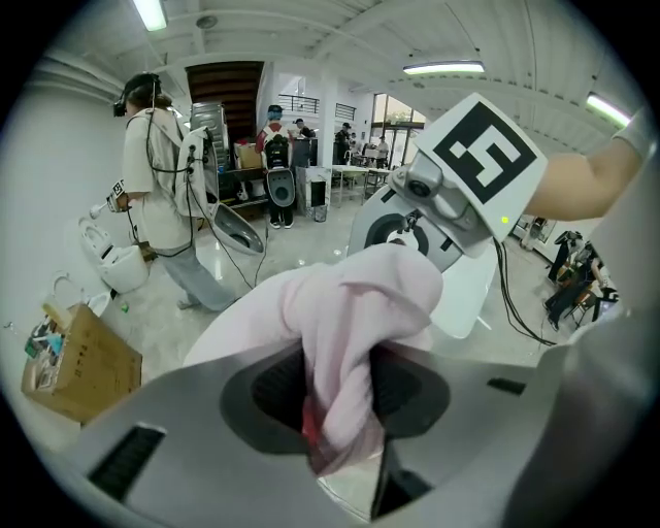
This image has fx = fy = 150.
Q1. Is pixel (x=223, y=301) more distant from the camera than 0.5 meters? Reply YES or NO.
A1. YES

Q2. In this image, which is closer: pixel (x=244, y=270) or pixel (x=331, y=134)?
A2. pixel (x=244, y=270)

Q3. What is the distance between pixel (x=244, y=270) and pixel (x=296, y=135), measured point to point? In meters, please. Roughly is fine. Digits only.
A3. 2.6

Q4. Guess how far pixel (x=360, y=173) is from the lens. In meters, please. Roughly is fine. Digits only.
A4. 3.1

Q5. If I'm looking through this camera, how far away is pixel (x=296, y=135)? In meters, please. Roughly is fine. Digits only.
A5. 2.4

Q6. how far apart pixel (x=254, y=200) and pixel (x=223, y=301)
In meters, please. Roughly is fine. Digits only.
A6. 1.7

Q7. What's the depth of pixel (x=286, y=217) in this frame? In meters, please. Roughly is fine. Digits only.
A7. 2.3

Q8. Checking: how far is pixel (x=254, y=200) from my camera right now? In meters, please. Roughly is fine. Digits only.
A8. 2.2

